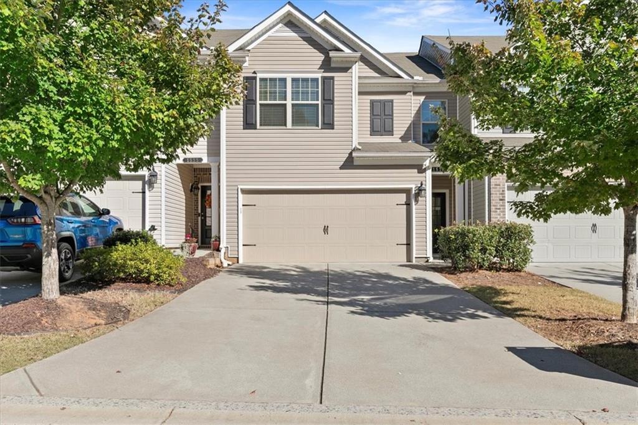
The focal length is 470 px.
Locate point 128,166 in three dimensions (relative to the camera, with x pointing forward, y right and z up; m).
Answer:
(7.78, -3.17, 0.76)

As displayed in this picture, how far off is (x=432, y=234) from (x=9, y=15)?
12.4 metres

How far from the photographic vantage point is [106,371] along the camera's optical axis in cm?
481

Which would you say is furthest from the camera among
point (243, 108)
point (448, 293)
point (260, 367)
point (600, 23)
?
point (243, 108)

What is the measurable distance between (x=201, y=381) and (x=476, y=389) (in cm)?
267

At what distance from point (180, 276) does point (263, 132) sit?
5662 millimetres

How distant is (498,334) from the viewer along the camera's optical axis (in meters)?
6.38

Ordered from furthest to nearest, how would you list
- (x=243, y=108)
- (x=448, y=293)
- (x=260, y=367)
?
(x=243, y=108), (x=448, y=293), (x=260, y=367)

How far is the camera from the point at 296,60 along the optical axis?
13719 millimetres

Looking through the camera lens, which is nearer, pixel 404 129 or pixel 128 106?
pixel 128 106

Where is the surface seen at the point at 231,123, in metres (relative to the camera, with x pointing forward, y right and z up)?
(13.71, -2.56, 2.62)

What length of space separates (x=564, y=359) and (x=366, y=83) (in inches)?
430

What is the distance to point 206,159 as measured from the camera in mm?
14031

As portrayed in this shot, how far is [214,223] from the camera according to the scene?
589 inches

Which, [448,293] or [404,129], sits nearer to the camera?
[448,293]

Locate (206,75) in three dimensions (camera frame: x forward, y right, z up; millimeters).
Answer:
(7215, -1731, 2105)

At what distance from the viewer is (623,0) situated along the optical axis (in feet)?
21.5

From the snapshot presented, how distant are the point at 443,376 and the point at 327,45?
36.3 ft

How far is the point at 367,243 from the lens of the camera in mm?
13914

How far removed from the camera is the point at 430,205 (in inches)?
547

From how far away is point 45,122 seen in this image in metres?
5.44

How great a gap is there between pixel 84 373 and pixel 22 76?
3578 mm

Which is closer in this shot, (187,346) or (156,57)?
(187,346)
